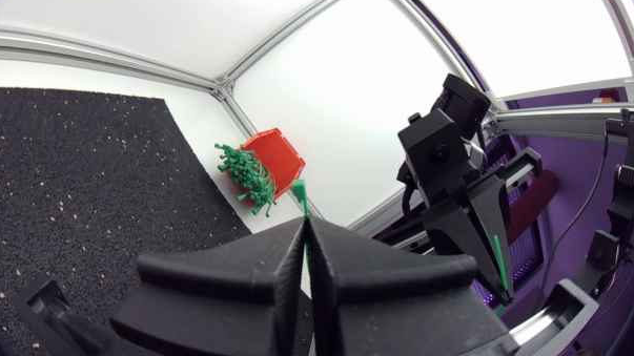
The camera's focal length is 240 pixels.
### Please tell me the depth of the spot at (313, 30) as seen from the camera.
Estimated at 73.0cm.

